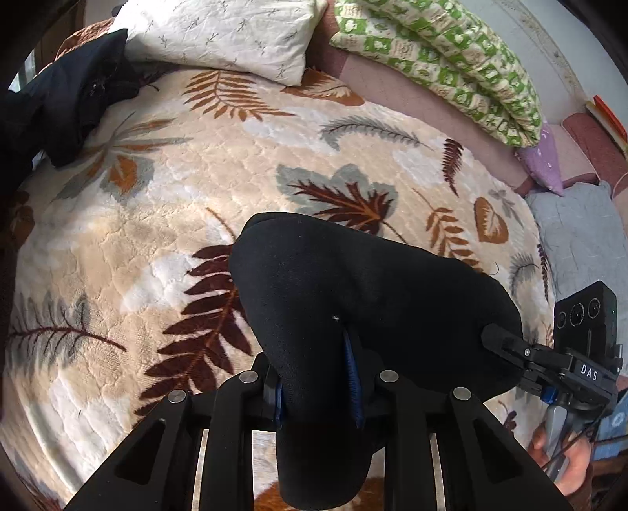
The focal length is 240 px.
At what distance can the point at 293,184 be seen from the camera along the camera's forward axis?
0.191 m

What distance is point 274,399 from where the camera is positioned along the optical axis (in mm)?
73

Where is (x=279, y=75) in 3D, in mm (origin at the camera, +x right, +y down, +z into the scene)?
(-57, -289, 272)

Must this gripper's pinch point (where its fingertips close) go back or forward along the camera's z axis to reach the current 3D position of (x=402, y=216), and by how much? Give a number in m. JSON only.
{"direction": "forward", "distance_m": 0.095}

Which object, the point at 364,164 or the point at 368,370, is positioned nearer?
the point at 368,370

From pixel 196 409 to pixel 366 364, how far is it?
0.213ft

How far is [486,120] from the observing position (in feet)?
1.126

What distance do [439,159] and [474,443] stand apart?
0.397m

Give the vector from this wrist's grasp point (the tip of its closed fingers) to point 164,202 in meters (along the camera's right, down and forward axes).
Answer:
(-0.107, -0.081, 0.009)

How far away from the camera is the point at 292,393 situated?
0.085 metres

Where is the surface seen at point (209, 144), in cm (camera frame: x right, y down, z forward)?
(-9.5, -10.9, 17.7)

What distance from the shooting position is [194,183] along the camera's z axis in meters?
0.155

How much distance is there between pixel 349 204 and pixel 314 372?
152mm

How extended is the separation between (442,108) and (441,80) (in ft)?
0.309

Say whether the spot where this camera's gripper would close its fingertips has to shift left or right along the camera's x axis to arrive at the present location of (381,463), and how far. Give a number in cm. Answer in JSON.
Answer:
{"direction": "right", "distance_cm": 4.6}

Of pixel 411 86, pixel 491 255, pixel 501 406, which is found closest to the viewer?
pixel 501 406

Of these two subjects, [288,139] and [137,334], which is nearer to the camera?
[137,334]

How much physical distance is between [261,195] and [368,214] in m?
0.095

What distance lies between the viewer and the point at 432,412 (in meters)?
0.063

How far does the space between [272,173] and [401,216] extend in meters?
0.130

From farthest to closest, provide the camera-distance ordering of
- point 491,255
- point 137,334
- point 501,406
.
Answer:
point 491,255 > point 501,406 > point 137,334

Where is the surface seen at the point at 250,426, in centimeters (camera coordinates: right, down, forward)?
(-2.2, 5.1, 6.4)

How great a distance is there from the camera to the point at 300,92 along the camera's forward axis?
0.277 m

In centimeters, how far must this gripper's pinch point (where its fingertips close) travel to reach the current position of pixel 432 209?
21.1

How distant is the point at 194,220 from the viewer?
144 millimetres

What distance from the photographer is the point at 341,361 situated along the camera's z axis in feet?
0.325

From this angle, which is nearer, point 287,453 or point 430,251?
point 287,453
